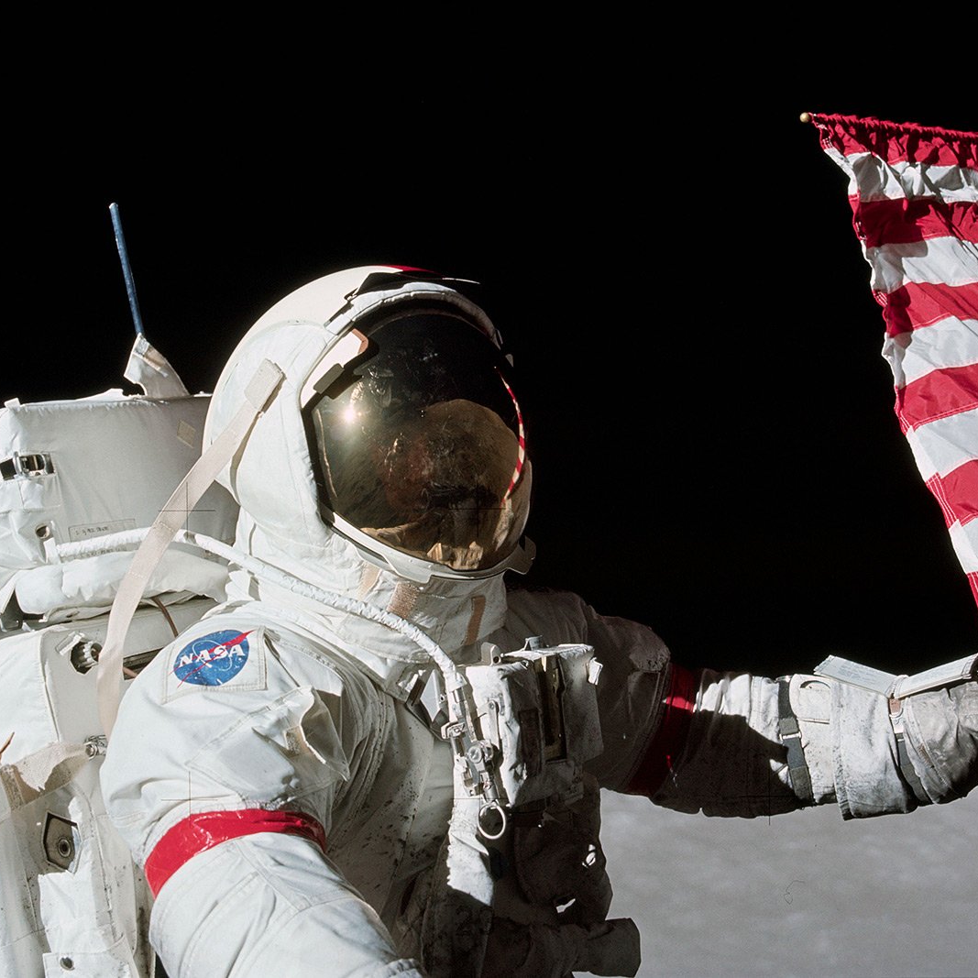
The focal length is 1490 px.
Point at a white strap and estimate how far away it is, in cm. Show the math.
Pixel: (169, 528)
Edge pixels: (98, 713), (265, 361)
Apparent span = √((265 - 98)² + (713 - 361)²) = 390 px
True span ≈ 37.8 cm
Depth = focal length · true span / apparent span = 1490 · 37.8 / 390 = 144.4 cm
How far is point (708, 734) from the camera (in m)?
1.664
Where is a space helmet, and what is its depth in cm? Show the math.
Pixel: (394, 421)
Edge pixels: (306, 286), (494, 574)
Apparent span = √((494 - 306)² + (574 - 286)²) = 344 px
True span ≈ 33.3 cm
Depth = focal length · true span / apparent span = 1490 · 33.3 / 344 = 144.2 cm
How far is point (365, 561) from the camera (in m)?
1.424
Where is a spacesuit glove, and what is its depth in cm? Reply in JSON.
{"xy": [959, 736], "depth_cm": 151.2}
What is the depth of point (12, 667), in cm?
154.1
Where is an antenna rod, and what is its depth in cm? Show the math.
Pixel: (126, 267)
Edge pixels: (113, 203), (140, 335)
Apparent span = √((140 - 113)² + (335 - 203)²) = 135 px
True span ≈ 15.3 cm
Depth = focal length · true span / apparent span = 1490 · 15.3 / 135 = 168.9 cm
